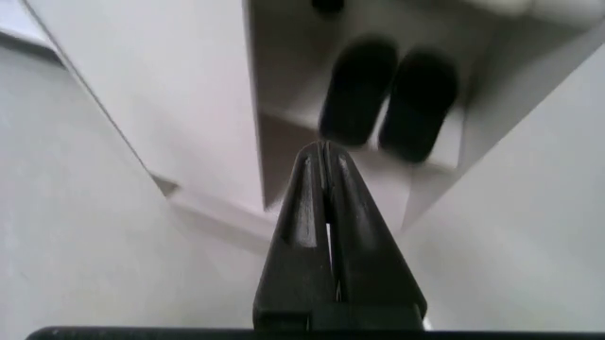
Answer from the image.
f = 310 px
Operator: From this vantage point, how far off is point (177,310)? In millimetres, please. Roughly is fine. Number only.
Robot: 713
Operator: distance from point (71,183) to the black slippers near (411,106)? In millimetres, please. Roughly is fine. Number only.
Robot: 949
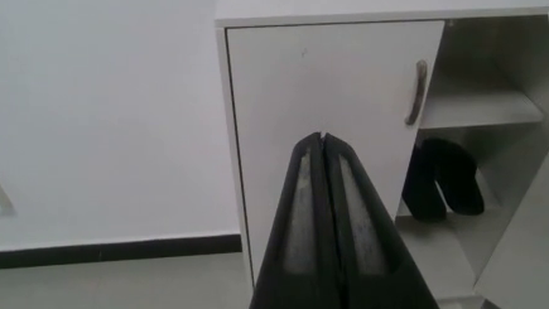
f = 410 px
Operator: From this vantage point, how far off is point (39,242)? In millimetres, please. Roughly is fine. Number only.
Robot: 1150
Operator: distance from point (220,221) to the shelf near (480,109)? In millimetres, please. Roughly is fine. Number only.
Robot: 718
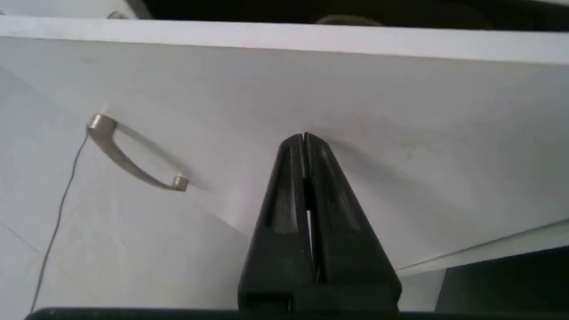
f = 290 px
Operator: From this vantage point, how far off is point (139,256)? In millimetres, please. Roughly is fine. Number only.
Robot: 967
Operator: distance from point (126,245) to point (217,265)? In millimetres, please. Roughly is fine. Number only.
Robot: 338
